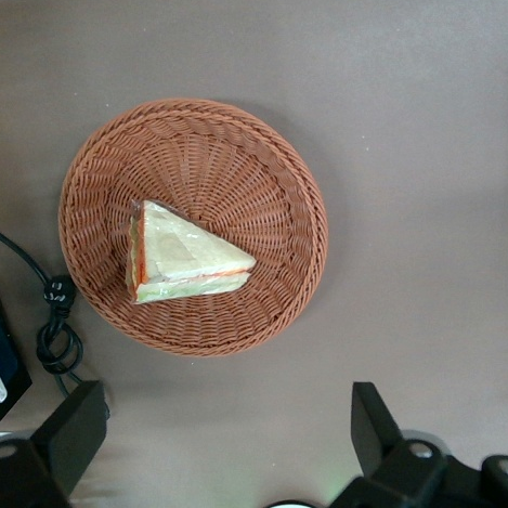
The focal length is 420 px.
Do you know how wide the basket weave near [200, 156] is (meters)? ~0.289 meters
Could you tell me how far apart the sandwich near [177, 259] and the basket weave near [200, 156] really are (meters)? ~0.123 meters
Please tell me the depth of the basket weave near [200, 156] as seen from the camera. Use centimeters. ~46.1 centimeters
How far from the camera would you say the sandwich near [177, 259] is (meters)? ~0.415 meters
